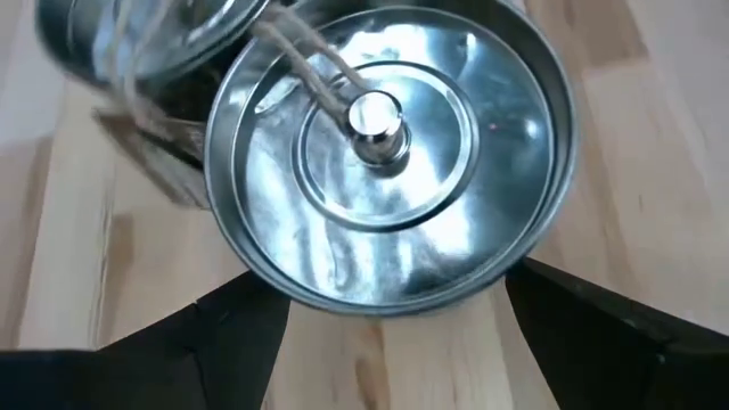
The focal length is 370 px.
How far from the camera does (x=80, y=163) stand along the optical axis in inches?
7.96

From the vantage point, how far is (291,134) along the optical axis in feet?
0.321

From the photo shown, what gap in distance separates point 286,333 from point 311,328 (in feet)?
0.037

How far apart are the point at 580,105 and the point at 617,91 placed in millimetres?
17

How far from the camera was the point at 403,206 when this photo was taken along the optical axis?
0.092 m

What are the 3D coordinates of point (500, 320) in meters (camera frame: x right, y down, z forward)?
(0.049, 0.044, 0.142)

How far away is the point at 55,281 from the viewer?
0.600 ft

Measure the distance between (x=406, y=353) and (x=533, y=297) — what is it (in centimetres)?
6.9

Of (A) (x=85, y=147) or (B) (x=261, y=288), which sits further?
(A) (x=85, y=147)

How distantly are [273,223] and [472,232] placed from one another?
0.161ft

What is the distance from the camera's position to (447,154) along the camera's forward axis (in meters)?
0.094

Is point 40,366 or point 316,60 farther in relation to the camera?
point 316,60

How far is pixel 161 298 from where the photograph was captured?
17.0cm

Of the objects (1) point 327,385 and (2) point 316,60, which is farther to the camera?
(1) point 327,385

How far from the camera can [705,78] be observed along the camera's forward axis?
0.154 metres

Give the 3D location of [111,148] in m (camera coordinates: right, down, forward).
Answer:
(-0.145, -0.032, 0.201)

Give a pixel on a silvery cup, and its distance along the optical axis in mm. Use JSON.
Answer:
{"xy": [382, 154], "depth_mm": 90}

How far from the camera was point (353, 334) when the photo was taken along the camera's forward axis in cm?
15.0
